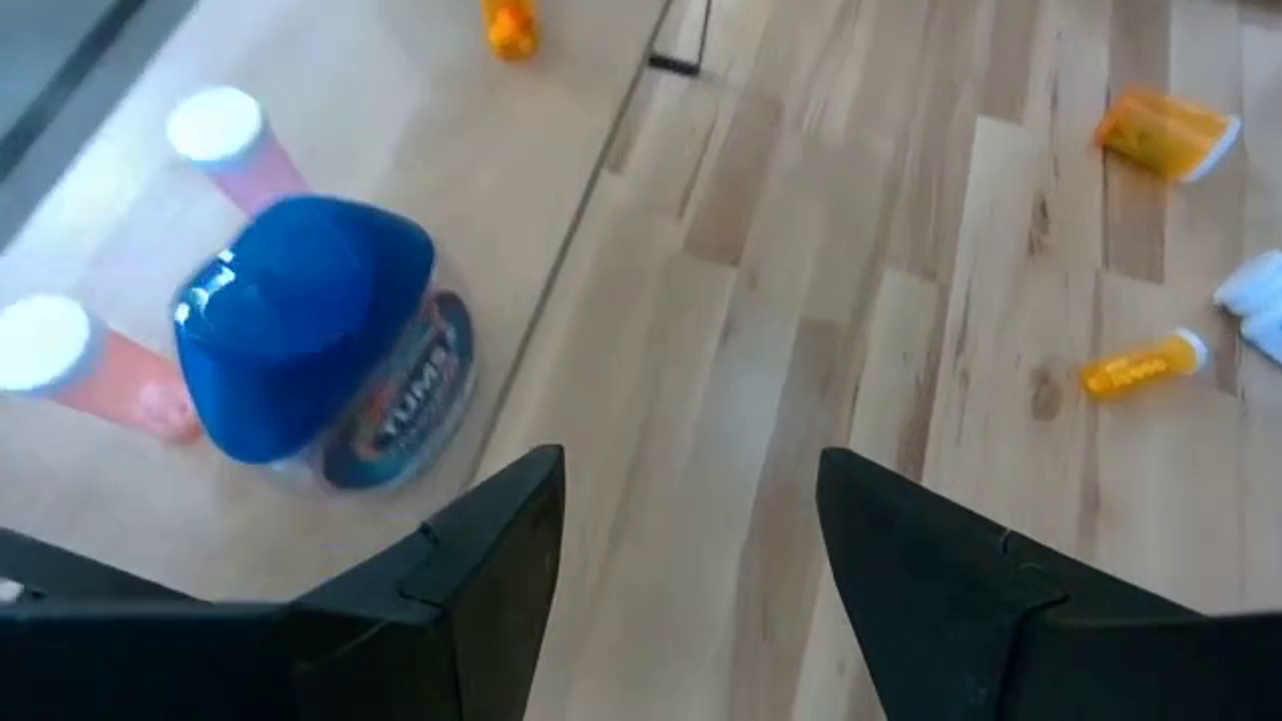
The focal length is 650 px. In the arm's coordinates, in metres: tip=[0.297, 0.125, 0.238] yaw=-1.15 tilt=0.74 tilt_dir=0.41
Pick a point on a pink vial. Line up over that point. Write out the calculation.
Pink vial: pixel (221, 133)
Where the gripper would land: (660, 585)
Error right in the picture ≈ -0.132 m
Error up in the picture ≈ 0.109 m
Picture right, in the arm's axes = (cos(yaw), sin(yaw)) = (cos(-1.15), sin(-1.15)) = (0.408, -0.913)
Picture up, in the arm's axes = (-sin(yaw), cos(yaw)) = (0.913, 0.408)
Move = error right × picture right + error up × picture up = -0.132 × (0.408, -0.913) + 0.109 × (0.913, 0.408) = (0.046, 0.165) m
New position = tip + move = (0.297, 0.125) + (0.046, 0.165) = (0.343, 0.290) m
Distance to move = √(0.046² + 0.165²) = 0.171 m
Lined up before moving (within 0.02 m)? 0.171 ≥ 0.02, so no
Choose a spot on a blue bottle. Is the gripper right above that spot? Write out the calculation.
Blue bottle: pixel (327, 347)
Where the gripper would land: (660, 585)
Error right in the picture ≈ -0.077 m
Error up in the picture ≈ 0.032 m
Picture right, in the arm's axes = (cos(yaw), sin(yaw)) = (cos(-1.15), sin(-1.15)) = (0.408, -0.913)
Picture up, in the arm's axes = (-sin(yaw), cos(yaw)) = (0.913, 0.408)
Move = error right × picture right + error up × picture up = -0.077 × (0.408, -0.913) + 0.032 × (0.913, 0.408) = (-0.002, 0.083) m
New position = tip + move = (0.297, 0.125) + (-0.002, 0.083) = (0.295, 0.208) m
Distance to move = √((-0.002)² + 0.083²) = 0.083 m
Lined up (within 0.02 m)? 0.083 ≥ 0.02, so no
